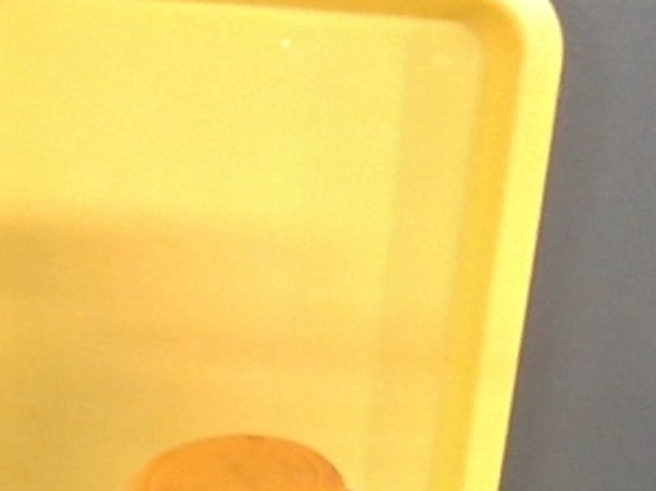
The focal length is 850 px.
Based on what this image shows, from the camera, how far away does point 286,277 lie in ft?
1.172

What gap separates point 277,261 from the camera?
0.356 m

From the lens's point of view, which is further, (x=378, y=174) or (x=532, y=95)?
(x=378, y=174)

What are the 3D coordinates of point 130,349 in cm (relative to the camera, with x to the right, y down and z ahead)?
(-8.6, 4.5, 36.4)

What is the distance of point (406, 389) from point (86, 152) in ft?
0.553

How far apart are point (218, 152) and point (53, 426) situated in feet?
0.476

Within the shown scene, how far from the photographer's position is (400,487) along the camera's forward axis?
1.255 feet

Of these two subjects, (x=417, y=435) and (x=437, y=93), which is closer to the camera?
(x=437, y=93)

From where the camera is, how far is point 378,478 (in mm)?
381

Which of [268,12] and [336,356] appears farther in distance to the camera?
[336,356]

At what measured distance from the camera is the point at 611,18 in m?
0.335

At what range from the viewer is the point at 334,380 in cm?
36.9

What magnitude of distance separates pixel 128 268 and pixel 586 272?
0.630ft

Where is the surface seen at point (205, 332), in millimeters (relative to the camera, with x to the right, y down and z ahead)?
(-53, 37, 363)

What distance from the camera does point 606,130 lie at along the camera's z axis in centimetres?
34.6

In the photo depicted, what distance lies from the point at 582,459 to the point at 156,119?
0.236 meters

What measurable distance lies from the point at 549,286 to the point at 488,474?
83 millimetres

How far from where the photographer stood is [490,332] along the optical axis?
1.114 ft

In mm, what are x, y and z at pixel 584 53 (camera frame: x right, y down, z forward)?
(100, -75, 338)

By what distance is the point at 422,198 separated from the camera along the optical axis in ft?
1.149

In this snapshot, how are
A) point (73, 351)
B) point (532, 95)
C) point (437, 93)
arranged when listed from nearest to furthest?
point (532, 95)
point (437, 93)
point (73, 351)

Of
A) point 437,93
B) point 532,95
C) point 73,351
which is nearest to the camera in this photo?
point 532,95

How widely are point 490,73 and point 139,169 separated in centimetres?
14.5
